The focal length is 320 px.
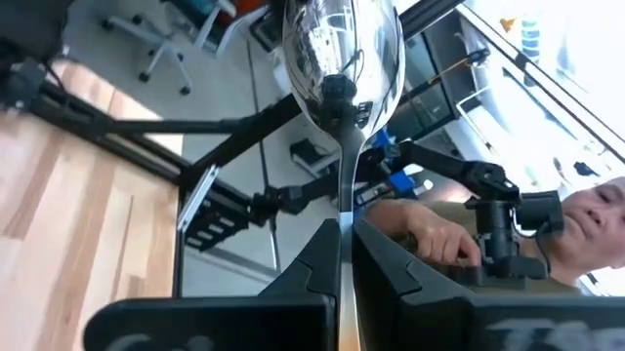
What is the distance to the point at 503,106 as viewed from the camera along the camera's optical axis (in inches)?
178.35

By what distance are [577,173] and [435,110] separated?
1976 mm

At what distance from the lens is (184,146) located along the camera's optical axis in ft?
2.610

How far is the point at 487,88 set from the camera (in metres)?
4.569

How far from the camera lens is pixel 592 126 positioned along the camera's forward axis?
354.0 cm

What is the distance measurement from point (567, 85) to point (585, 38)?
557 millimetres

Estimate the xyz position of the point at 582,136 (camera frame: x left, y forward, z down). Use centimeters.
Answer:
(-319.0, 373.7, -50.1)

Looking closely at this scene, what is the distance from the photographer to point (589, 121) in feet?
11.691

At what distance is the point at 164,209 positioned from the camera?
0.659 meters

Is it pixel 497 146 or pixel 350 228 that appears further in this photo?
pixel 497 146

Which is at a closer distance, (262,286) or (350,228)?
(350,228)

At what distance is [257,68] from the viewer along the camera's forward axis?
450.0 centimetres

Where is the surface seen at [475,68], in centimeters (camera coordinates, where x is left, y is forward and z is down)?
(-231.9, 456.1, -160.1)

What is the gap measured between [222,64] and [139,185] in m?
3.179

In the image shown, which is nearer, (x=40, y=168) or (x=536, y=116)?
(x=40, y=168)

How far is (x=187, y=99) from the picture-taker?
2.496 metres

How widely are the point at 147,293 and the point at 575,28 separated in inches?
185.14
